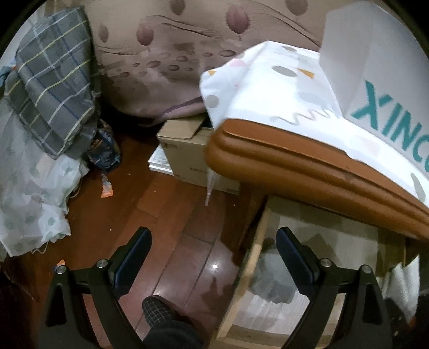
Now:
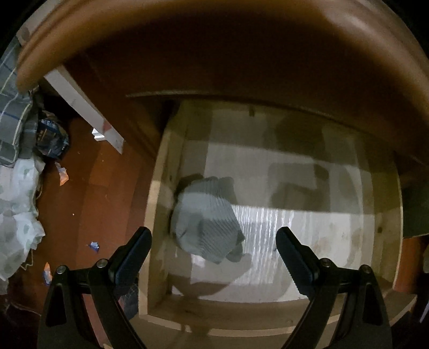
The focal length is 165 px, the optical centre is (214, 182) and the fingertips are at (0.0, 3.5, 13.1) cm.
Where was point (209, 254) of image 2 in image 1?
[272, 296]
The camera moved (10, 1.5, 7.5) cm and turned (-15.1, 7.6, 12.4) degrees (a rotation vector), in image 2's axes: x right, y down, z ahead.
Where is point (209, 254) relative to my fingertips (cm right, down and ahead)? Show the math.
In image 1: (272, 296)
Lens distortion: too large to triangulate
Depth ≈ 16.2 cm
Right of the camera ≈ -0.5 cm
Down from the camera ≈ 7.6 cm
Offset = (right, down, depth) - fingertips = (-0.5, 7.6, 16.2) - (0.0, 3.5, 13.1) = (-0.5, 4.1, 3.1) cm
Between the fingers? no
